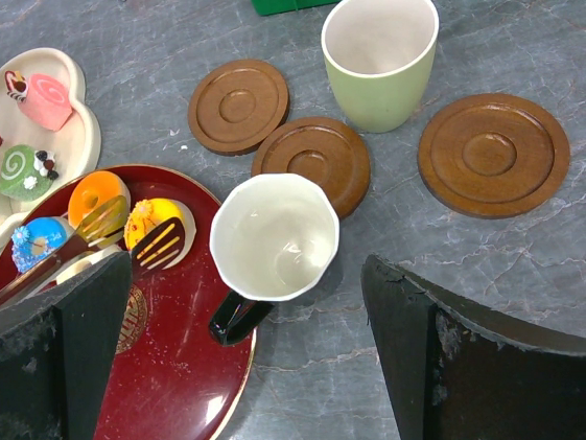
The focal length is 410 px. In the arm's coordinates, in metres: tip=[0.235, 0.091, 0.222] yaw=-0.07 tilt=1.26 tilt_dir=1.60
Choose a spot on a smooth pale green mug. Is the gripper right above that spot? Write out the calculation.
Smooth pale green mug: at (380, 32)
Spot straight below the gripper: (324, 320)
Offset right in the picture ≈ 0.073 m
Offset up in the picture ≈ 0.222 m
Picture right, in the arm's axes = (cos(yaw), sin(yaw)) = (cos(-0.07), sin(-0.07)) = (0.998, -0.070)
Picture up, in the arm's axes = (-sin(yaw), cos(yaw)) = (0.070, 0.998)
Move = offset right · picture right + offset up · picture up = 0.073 · (0.998, -0.070) + 0.222 · (0.070, 0.998) = (0.088, 0.216) m
Target = tip + move = (0.235, 0.091) + (0.088, 0.216) = (0.323, 0.307) m
Distance to move = √(0.088² + 0.216²) = 0.233 m
Lined up (within 0.02 m)? 0.233 ≥ 0.02, so no
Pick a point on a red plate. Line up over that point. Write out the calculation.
Red plate: at (176, 385)
Spot straight below the gripper: (324, 320)
Offset right in the picture ≈ -0.133 m
Offset up in the picture ≈ -0.048 m
Picture right, in the arm's axes = (cos(yaw), sin(yaw)) = (cos(-0.07), sin(-0.07)) = (0.998, -0.070)
Picture up, in the arm's axes = (-sin(yaw), cos(yaw)) = (0.070, 0.998)
Move = offset right · picture right + offset up · picture up = -0.133 · (0.998, -0.070) + (-0.048) · (0.070, 0.998) = (-0.136, -0.039) m
Target = tip + move = (0.235, 0.091) + (-0.136, -0.039) = (0.099, 0.052) m
Distance to move = √((-0.136)² + (-0.039)²) = 0.141 m
Lined up before moving (within 0.02 m)? 0.141 ≥ 0.02, so no
